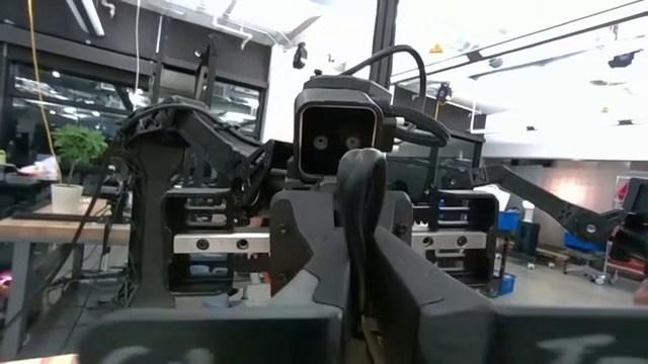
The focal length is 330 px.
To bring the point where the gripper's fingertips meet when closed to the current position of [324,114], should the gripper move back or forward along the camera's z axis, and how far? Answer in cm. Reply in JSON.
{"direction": "forward", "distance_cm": 8.0}

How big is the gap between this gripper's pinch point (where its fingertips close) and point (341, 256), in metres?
0.021

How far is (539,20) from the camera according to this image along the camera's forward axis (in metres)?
2.827

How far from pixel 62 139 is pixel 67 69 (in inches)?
107.31

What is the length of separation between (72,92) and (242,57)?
1994 millimetres

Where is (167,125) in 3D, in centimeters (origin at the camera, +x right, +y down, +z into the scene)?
(-20.9, -7.8, 42.7)

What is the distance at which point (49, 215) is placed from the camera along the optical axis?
150.9 centimetres

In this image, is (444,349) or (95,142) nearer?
(444,349)

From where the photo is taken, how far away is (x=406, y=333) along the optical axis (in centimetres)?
7.3

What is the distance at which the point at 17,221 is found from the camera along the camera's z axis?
1365 millimetres

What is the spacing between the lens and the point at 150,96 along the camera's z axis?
12.827ft

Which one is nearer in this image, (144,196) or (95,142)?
(144,196)

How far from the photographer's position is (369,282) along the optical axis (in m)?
0.095

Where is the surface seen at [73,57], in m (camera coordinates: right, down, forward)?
(-2.761, -1.396, 3.527)

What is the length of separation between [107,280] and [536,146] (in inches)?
219.98

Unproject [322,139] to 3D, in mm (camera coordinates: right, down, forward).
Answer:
(-3, -27, 195)

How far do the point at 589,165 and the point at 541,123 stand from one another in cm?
86.8

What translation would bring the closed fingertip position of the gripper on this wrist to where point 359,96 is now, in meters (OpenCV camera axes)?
(0.009, -0.071, 0.083)

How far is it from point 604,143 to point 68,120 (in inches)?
264.08

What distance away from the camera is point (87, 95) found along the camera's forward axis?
365.0 cm

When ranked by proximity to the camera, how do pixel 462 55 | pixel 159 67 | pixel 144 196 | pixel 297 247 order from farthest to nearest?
pixel 159 67 → pixel 462 55 → pixel 144 196 → pixel 297 247

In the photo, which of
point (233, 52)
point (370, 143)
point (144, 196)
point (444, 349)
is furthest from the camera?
point (233, 52)

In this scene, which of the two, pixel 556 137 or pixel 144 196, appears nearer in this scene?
pixel 144 196

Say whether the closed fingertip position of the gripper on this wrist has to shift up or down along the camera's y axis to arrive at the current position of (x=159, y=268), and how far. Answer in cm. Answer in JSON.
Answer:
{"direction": "down", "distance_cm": 9.6}

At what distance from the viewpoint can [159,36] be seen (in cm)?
388.5

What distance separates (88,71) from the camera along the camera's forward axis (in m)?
3.617

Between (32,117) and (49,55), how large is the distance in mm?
689
